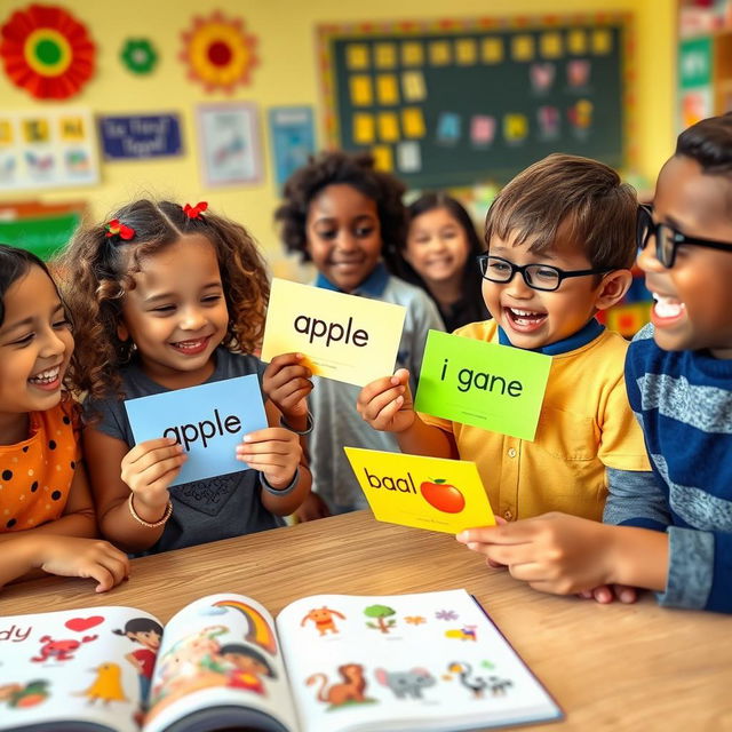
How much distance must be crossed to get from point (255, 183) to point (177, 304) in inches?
139

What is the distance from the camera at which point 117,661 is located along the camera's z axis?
0.80 metres

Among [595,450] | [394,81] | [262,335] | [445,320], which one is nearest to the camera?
[595,450]

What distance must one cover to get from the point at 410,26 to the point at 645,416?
14.2 ft

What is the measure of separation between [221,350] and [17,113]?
11.5 feet

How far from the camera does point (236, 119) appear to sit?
4504 mm

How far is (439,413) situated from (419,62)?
424 cm

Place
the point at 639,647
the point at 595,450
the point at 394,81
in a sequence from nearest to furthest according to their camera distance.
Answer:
the point at 639,647 → the point at 595,450 → the point at 394,81

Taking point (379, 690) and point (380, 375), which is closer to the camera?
point (379, 690)

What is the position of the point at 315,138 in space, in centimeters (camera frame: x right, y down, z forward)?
(-31, -139, 467)

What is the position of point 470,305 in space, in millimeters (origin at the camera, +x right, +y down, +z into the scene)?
(327, -188, 2385)

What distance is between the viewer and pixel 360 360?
3.87 feet

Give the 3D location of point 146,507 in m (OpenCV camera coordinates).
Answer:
(-0.32, 0.21, 1.11)

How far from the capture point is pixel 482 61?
495 centimetres

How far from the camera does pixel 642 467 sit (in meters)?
1.09

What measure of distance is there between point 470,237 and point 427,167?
2639 millimetres

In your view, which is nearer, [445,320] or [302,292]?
[302,292]

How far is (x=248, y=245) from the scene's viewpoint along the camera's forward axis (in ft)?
4.91

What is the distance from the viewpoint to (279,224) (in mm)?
4496

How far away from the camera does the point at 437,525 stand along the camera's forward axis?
103 centimetres

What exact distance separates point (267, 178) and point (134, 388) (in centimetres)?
353

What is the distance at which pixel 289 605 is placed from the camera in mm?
928

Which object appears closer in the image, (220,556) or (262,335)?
(220,556)
